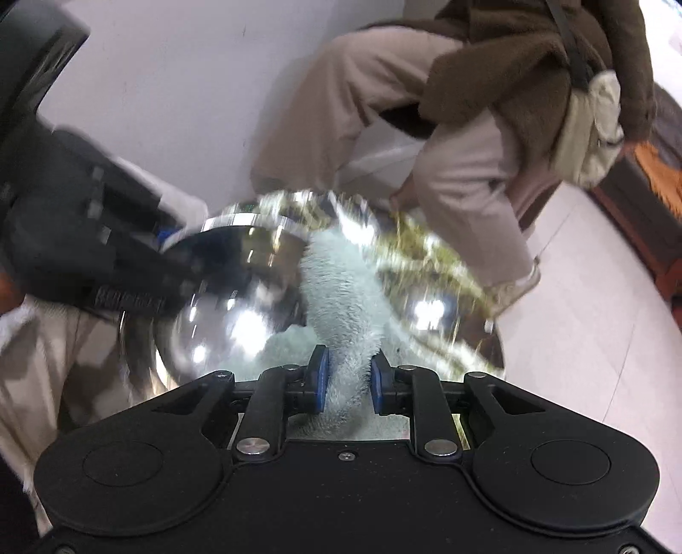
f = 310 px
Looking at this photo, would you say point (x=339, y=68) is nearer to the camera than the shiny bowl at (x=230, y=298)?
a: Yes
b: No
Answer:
b
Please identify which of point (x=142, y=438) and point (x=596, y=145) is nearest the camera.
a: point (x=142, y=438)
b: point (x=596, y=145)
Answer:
a
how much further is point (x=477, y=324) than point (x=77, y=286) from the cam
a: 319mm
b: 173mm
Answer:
b
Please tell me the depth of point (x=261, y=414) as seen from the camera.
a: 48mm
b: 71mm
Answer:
b
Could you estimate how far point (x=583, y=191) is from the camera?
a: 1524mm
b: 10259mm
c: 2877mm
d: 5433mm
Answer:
a
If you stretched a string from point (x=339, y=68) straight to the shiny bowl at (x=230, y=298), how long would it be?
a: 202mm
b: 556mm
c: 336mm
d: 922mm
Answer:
b
